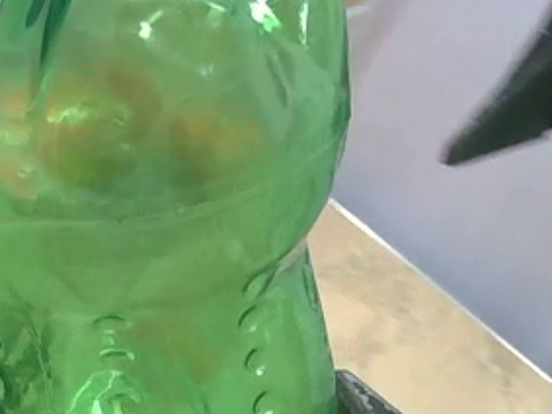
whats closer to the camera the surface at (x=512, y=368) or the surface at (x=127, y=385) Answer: The surface at (x=127, y=385).
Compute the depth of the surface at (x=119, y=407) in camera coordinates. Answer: Approx. 9.0 cm.
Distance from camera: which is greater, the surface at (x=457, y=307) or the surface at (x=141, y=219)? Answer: The surface at (x=457, y=307).
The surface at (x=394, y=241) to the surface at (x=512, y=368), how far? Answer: Approx. 20.8 cm.
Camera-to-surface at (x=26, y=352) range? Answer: Approx. 8.8 cm.
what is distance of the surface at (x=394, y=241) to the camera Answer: Approx. 97.2 cm.
